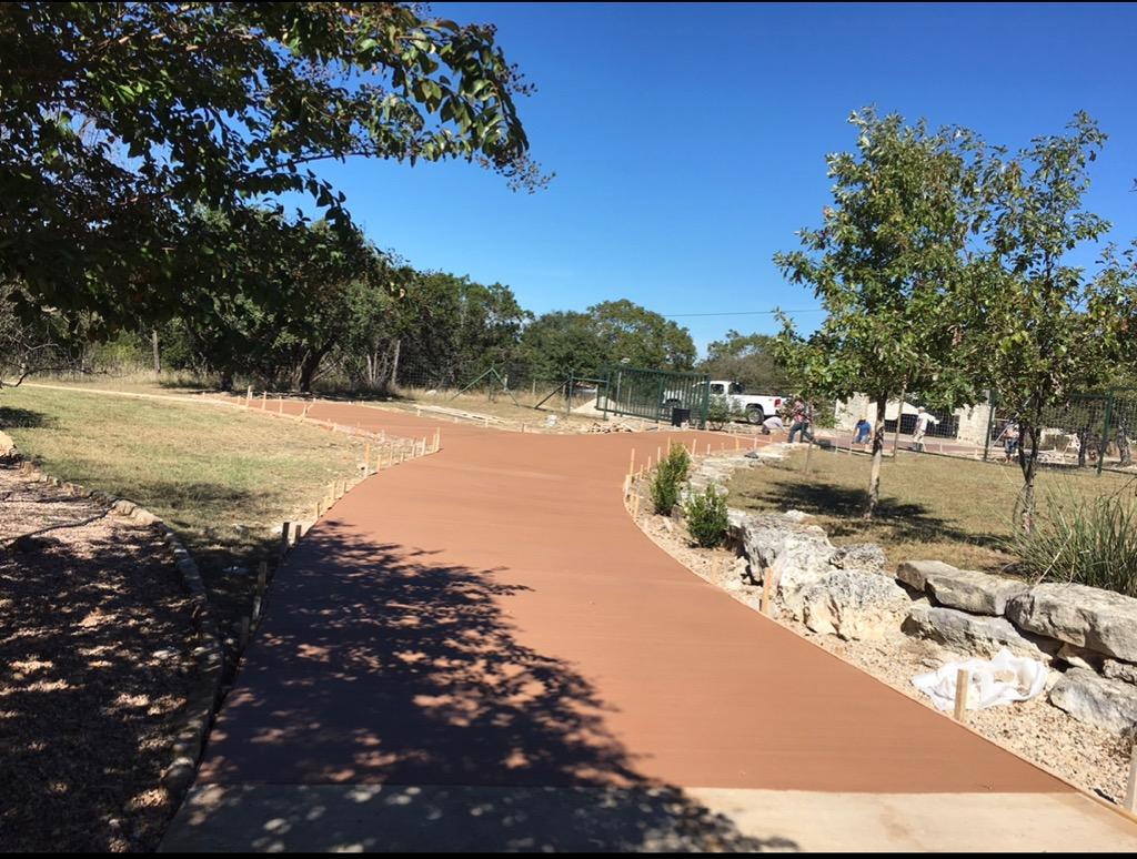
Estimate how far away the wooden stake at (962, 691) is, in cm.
537.1
